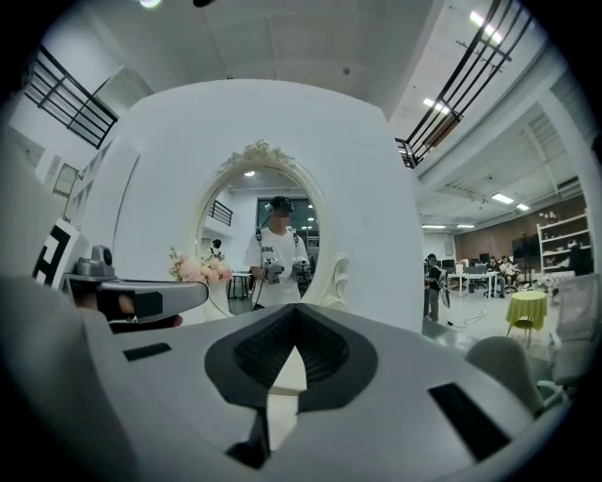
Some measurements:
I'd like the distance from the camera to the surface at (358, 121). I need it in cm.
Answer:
~55.2cm.
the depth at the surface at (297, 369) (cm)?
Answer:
~31.5cm.
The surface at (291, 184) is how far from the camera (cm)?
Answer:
~50.1cm.
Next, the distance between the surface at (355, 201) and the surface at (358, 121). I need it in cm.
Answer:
~45.9cm.
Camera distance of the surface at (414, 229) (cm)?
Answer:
~46.7cm.
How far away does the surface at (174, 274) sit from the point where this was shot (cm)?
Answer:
~32.3cm.
